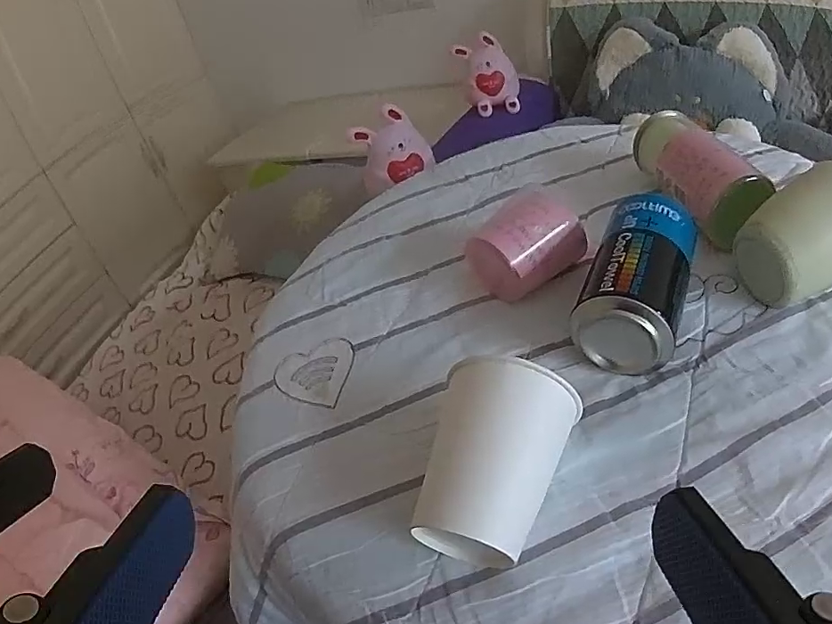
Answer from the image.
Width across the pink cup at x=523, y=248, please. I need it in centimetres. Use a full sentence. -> The pink cup at x=523, y=248 has a width of 8.4 centimetres.
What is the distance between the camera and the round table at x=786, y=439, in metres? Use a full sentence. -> Measured from the camera, the round table at x=786, y=439 is 0.248 metres away.
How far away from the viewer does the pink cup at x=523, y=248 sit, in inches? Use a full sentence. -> From the viewpoint of this photo, the pink cup at x=523, y=248 is 14.3 inches away.
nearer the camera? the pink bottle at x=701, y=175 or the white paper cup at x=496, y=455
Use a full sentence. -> Of the pink bottle at x=701, y=175 and the white paper cup at x=496, y=455, the shallower in depth is the white paper cup.
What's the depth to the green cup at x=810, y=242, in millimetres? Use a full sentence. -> The green cup at x=810, y=242 sits 282 millimetres from the camera.
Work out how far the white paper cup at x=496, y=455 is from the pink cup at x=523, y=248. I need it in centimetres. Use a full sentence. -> The distance separating the white paper cup at x=496, y=455 and the pink cup at x=523, y=248 is roughly 17.0 centimetres.
